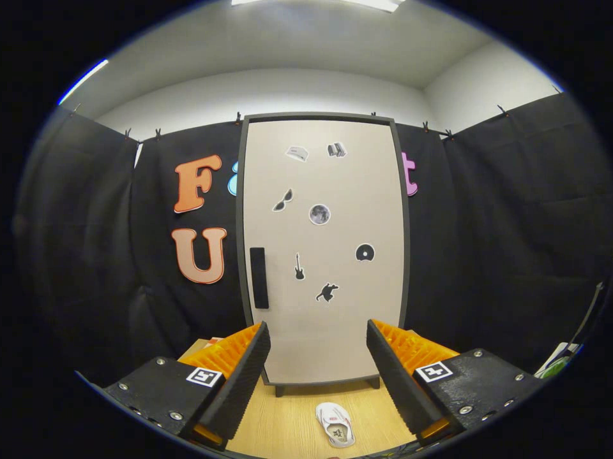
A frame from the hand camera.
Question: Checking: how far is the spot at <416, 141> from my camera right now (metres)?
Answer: 1.046

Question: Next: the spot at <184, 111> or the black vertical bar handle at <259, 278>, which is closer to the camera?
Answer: black vertical bar handle at <259, 278>

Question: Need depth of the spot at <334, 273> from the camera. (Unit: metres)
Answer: 0.404

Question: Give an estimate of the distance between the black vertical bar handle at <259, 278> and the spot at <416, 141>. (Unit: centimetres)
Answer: 124.4

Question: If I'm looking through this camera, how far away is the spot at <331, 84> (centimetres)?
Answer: 116.7

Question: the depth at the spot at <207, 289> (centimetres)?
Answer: 87.2

